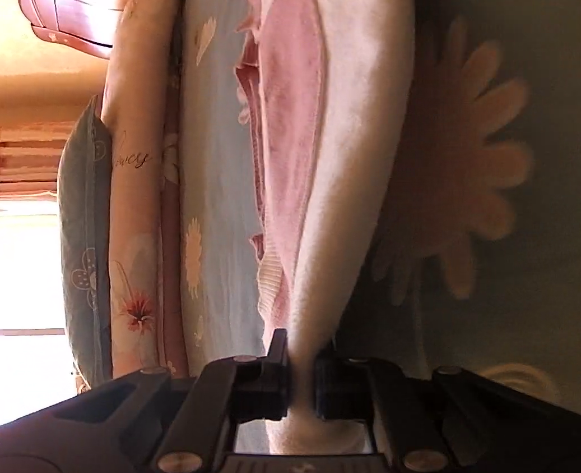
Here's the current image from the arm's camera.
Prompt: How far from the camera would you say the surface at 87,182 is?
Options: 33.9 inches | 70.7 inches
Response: 33.9 inches

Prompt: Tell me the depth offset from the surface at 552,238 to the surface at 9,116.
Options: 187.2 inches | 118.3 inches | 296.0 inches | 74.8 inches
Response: 74.8 inches

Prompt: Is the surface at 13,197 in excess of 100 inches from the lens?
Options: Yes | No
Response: No

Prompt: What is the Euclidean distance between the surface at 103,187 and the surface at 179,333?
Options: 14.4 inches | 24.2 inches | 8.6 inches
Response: 14.4 inches

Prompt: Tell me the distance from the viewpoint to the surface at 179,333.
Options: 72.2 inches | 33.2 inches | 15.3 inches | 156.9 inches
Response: 33.2 inches

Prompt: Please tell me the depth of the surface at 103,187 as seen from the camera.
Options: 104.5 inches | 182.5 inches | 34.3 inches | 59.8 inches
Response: 34.3 inches

